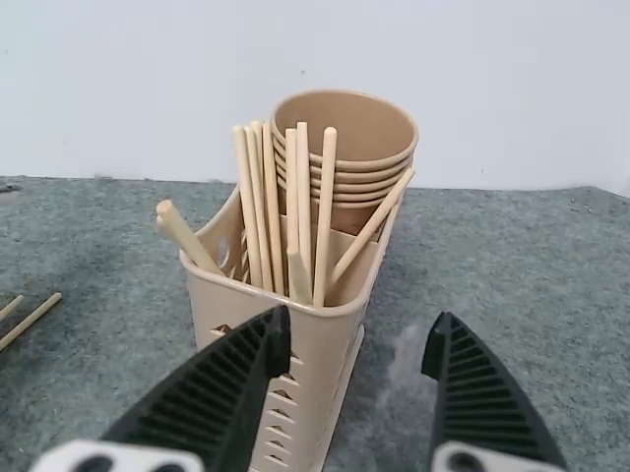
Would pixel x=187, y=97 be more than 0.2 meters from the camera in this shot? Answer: yes
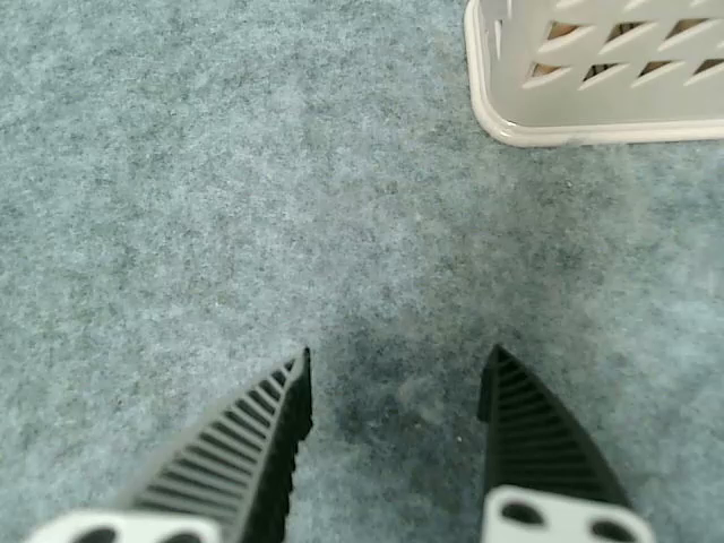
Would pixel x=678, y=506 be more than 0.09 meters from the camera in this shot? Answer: yes
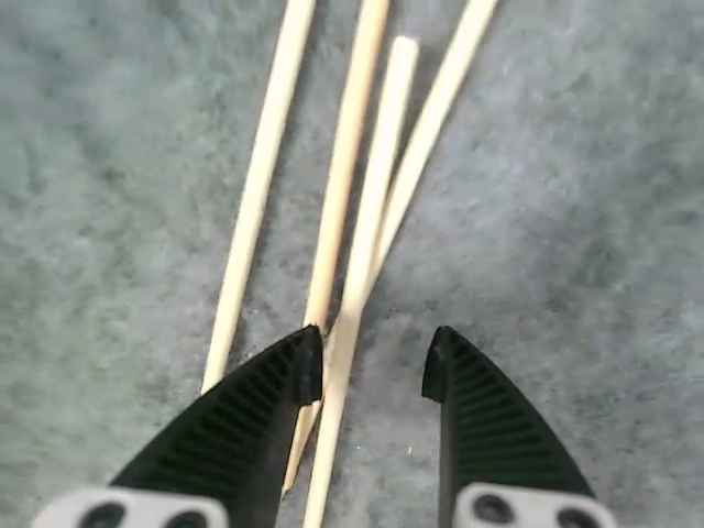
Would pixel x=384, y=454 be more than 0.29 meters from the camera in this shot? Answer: no
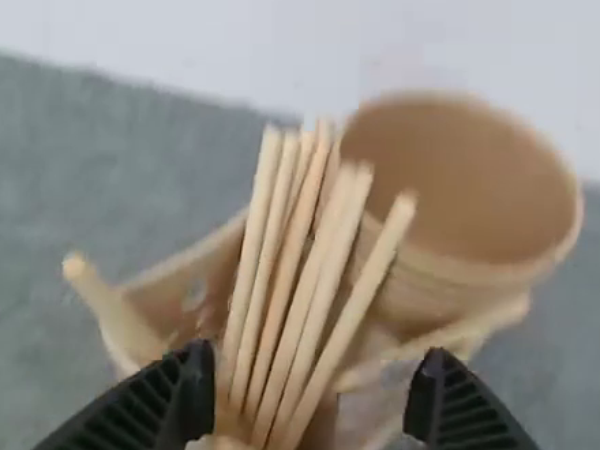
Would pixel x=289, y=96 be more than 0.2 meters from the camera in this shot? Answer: yes
